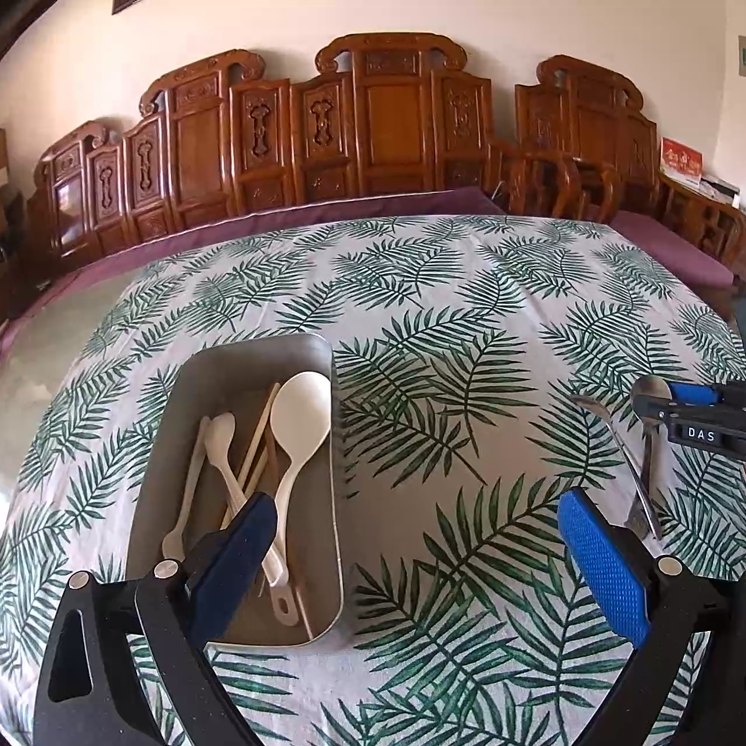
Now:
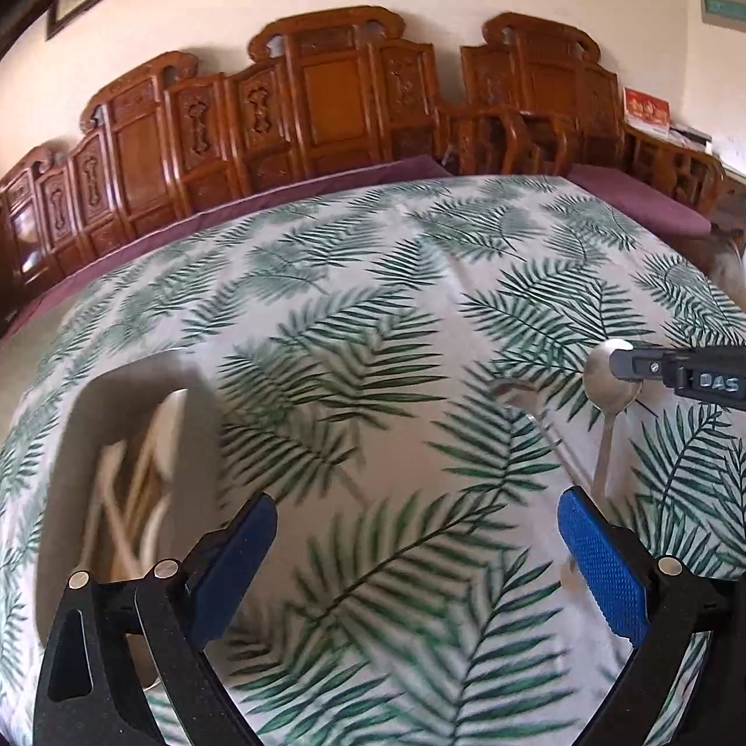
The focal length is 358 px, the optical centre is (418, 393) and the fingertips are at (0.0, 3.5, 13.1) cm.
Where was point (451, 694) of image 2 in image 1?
[556, 635]
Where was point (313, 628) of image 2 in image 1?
[442, 584]
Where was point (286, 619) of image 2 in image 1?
[415, 577]
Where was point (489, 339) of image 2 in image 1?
[565, 363]
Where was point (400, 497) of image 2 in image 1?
[510, 478]
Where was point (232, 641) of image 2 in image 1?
[362, 600]
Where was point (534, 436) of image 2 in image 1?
[605, 439]
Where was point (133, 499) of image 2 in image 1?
[247, 466]
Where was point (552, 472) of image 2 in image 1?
[619, 466]
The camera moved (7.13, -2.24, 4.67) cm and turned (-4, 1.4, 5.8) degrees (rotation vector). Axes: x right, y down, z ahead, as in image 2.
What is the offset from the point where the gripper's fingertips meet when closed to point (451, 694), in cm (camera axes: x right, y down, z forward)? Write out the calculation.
In image 1: (556, 635)
Lens distortion: too large to triangulate
Depth ≈ 12.1 cm
Right of the camera ≈ 1.5 cm
Down from the camera ≈ 13.9 cm
From the fingertips = (right, down, depth) - fingertips = (1.5, 13.9, 12.1) - (0.0, 3.5, 13.1) = (1.5, 10.4, -1.0) cm
Is that point where the fingertips would close? no
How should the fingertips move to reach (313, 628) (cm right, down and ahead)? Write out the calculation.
In image 1: (442, 584)
Lens distortion: too large to triangulate
Depth ≈ 14.3 cm
Right of the camera ≈ -5.2 cm
Down from the camera ≈ 11.6 cm
From the fingertips = (right, down, depth) - fingertips = (-5.2, 11.6, 14.3) - (0.0, 3.5, 13.1) = (-5.2, 8.1, 1.2) cm
Is that point where the fingertips would close? no
